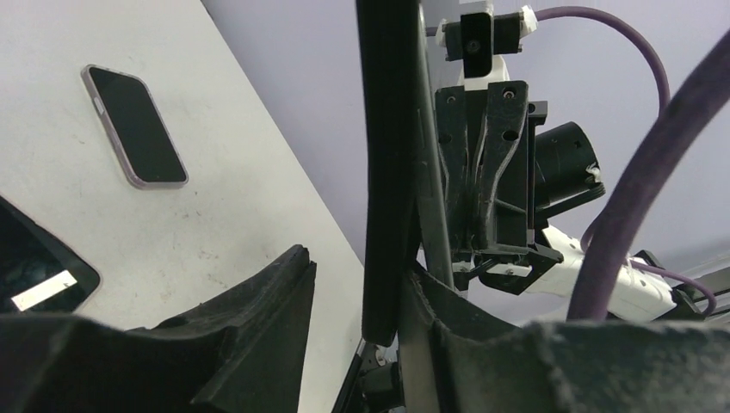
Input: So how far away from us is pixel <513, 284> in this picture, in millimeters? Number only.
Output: 337
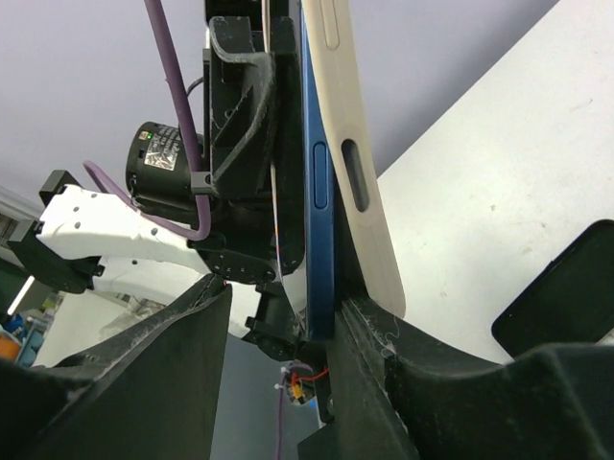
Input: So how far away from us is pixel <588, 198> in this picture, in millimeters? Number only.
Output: 425
